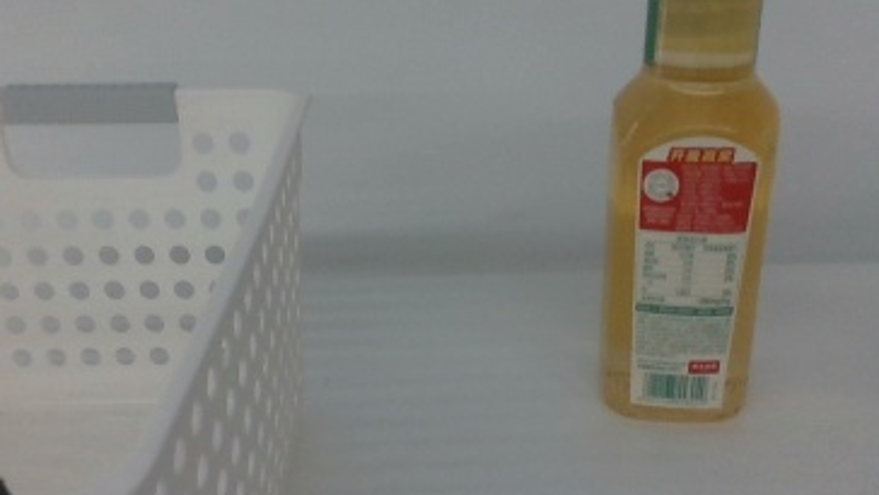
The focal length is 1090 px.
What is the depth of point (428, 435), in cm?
46.4
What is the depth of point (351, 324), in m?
0.551
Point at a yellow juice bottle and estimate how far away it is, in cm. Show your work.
Pixel: (691, 138)
Edges: (611, 153), (775, 162)
Size in the image = √((775 − 611)² + (162 − 153)²) = 164 px
True size ≈ 6.0 cm
Distance from the camera = focal length × true size / size in the image = 1090 × 6.0 / 164 = 39.9 cm
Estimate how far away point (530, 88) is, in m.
0.598
